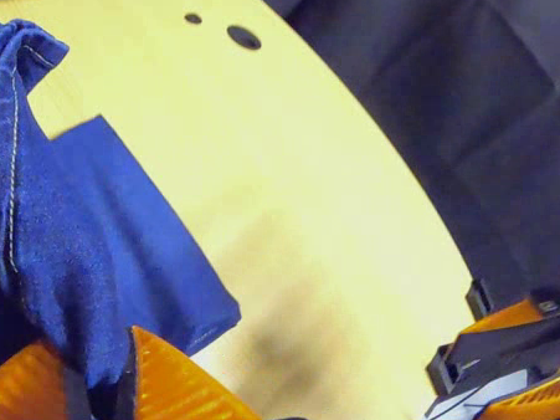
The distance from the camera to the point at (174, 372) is 0.107 m.
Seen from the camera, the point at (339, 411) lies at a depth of 0.383 m.
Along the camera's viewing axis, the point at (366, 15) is 0.776 m out.
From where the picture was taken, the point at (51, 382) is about 0.086 m away.
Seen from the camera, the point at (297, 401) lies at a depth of 0.347 m.
